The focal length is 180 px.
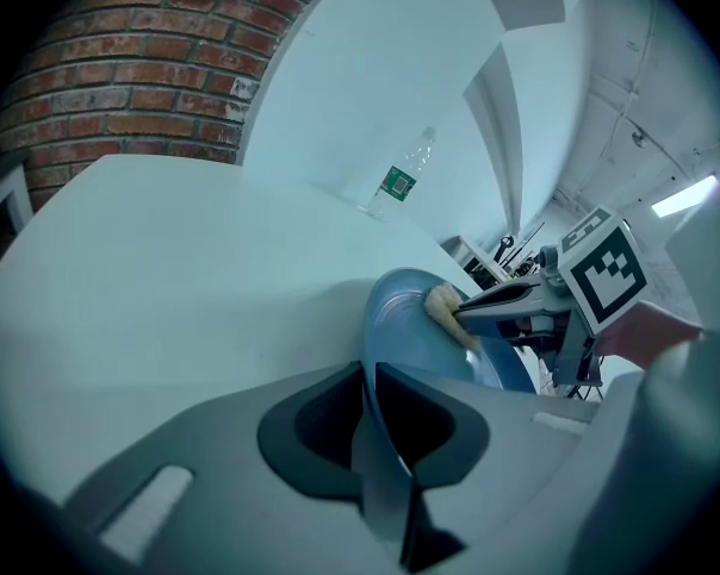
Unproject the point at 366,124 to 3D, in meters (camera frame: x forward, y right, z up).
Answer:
(0.302, 0.011, 0.351)

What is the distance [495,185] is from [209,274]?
72.94 inches

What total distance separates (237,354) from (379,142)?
1.561 ft

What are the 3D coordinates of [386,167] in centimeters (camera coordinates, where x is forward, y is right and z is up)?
(41.4, 6.9, 31.8)

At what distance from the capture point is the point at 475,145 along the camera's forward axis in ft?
2.415

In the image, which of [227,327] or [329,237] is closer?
[227,327]

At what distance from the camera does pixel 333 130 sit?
28.7cm

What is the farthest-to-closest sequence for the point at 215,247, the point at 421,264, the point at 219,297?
the point at 421,264 → the point at 215,247 → the point at 219,297

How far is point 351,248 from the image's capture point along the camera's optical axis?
24.5cm

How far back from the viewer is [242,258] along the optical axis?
139 millimetres

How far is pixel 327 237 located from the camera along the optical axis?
233 mm

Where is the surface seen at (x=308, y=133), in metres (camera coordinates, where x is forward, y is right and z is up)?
(0.272, -0.103, 0.293)

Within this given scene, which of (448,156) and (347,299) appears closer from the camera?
(347,299)

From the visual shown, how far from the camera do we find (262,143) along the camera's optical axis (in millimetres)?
247

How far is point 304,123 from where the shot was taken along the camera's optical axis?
253 mm

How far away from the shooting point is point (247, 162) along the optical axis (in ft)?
0.850

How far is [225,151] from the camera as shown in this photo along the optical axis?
0.336 metres

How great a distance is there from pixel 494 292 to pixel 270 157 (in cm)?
42.8

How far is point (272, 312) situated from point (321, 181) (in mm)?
357

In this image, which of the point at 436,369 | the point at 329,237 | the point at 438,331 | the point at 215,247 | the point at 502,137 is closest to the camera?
the point at 215,247

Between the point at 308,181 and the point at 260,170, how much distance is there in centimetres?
10.4

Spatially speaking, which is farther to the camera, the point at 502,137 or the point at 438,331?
the point at 502,137

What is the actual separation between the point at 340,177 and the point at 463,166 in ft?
2.996
